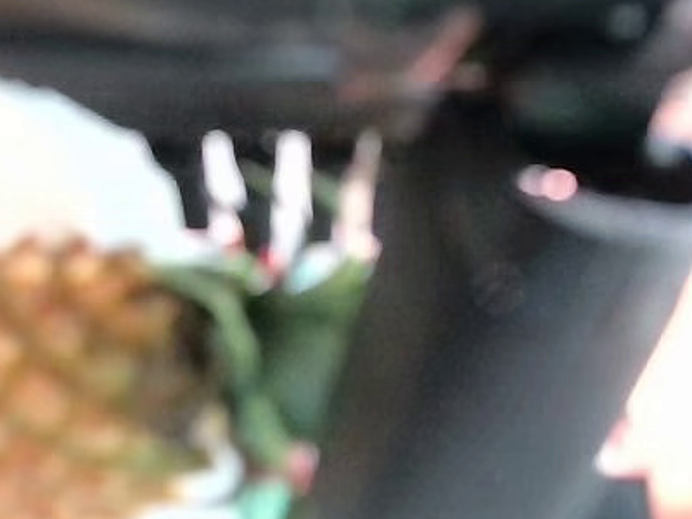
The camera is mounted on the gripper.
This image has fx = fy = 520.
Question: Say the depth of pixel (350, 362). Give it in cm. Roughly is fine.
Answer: 8 cm from the camera.

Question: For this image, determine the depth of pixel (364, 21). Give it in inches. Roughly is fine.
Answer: It's roughly 2 in from the lens.

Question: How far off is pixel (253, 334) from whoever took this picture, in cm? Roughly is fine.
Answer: It's 12 cm away.

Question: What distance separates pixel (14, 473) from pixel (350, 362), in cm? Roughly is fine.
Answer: approx 9 cm

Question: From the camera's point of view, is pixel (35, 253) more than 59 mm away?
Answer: yes

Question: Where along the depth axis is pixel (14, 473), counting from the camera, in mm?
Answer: It's roughly 115 mm from the lens.

